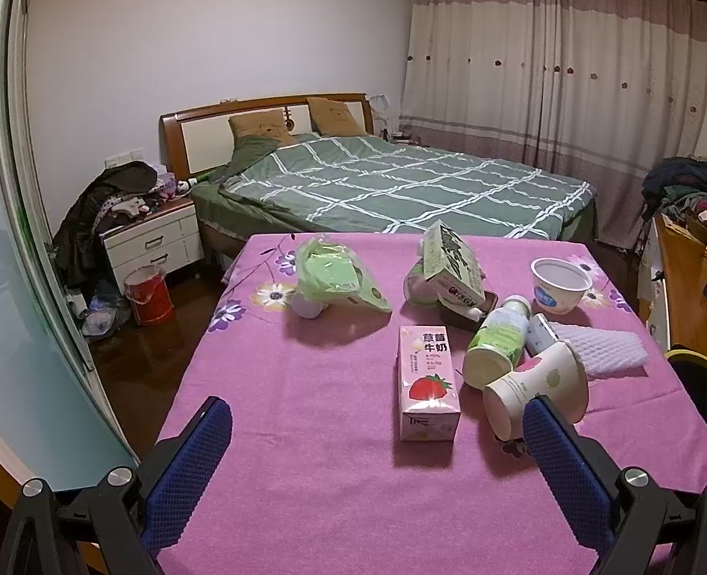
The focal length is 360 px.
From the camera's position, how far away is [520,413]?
0.253m

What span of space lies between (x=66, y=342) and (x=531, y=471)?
5.400 feet

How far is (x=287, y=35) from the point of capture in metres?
2.274

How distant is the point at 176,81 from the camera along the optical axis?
1852 millimetres

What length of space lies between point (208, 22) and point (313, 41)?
0.954 metres

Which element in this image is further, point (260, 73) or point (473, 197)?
point (260, 73)

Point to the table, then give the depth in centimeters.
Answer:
[316,530], 21.9 centimeters

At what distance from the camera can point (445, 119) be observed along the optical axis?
3.228 metres

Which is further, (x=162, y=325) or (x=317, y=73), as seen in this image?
(x=317, y=73)

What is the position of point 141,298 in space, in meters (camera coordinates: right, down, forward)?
(-1.110, 0.045, 1.625)

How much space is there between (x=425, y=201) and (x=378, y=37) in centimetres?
253.3

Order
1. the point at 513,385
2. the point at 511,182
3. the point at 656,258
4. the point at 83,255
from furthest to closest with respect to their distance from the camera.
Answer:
1. the point at 511,182
2. the point at 83,255
3. the point at 656,258
4. the point at 513,385

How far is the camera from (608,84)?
6.664ft

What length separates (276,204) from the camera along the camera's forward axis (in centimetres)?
150.3

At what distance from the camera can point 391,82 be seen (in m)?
3.251

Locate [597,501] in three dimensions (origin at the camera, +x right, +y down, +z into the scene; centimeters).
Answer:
(5.5, 4.8, 5.5)

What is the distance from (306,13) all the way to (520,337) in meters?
3.081

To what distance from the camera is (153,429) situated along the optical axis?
1.149m
